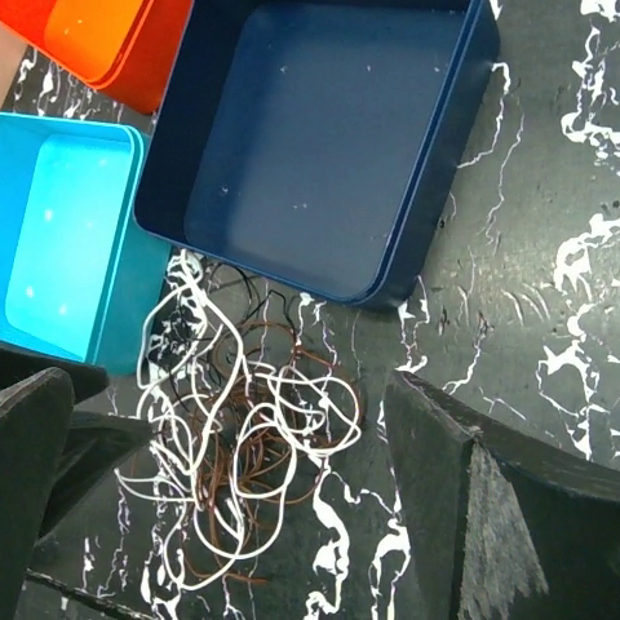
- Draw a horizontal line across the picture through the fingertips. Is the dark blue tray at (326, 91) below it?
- No.
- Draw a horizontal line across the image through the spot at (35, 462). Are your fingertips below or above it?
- The fingertips appear above the spot at (35, 462) in the image.
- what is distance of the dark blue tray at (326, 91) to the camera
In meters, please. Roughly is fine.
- In camera coordinates, the dark blue tray at (326, 91) has a depth of 0.37 m.
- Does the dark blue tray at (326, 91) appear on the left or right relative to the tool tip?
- The dark blue tray at (326, 91) is positioned to the gripper's right.
